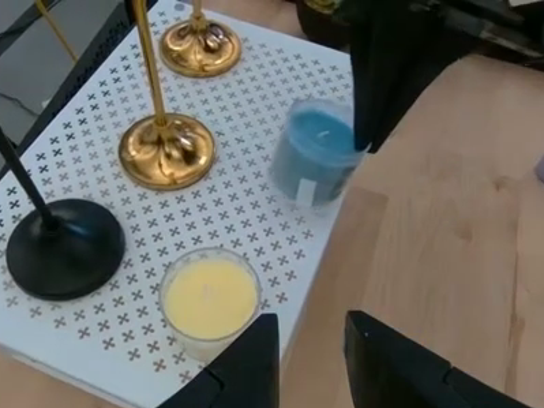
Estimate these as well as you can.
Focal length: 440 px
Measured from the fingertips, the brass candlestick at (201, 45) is 0.307m away.
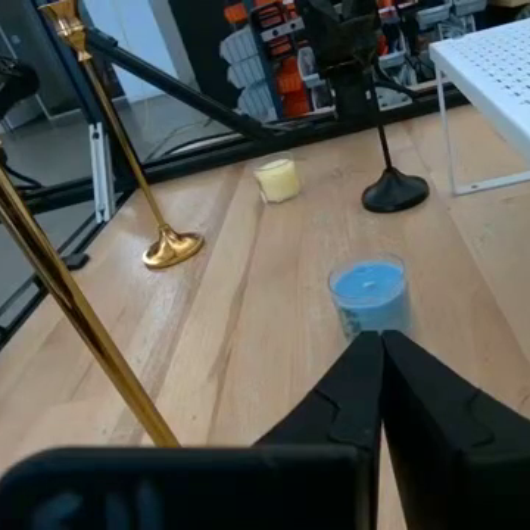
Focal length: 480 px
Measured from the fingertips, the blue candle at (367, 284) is 0.199m away.
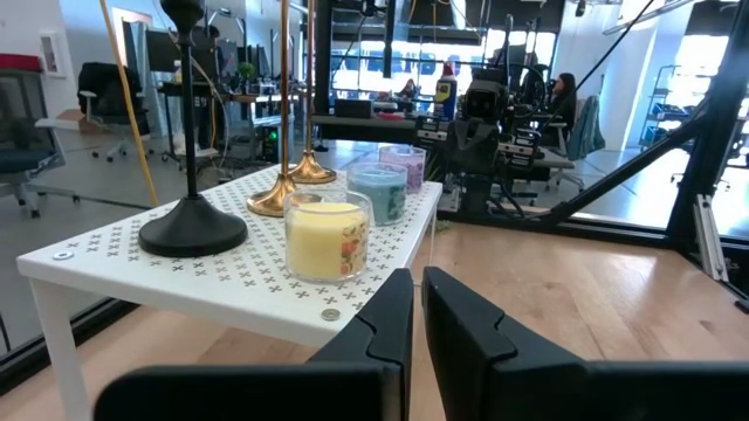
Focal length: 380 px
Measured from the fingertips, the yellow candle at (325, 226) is 0.104m away.
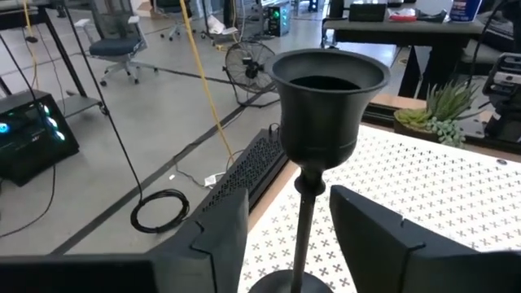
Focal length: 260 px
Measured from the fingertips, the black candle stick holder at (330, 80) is 0.048m away.
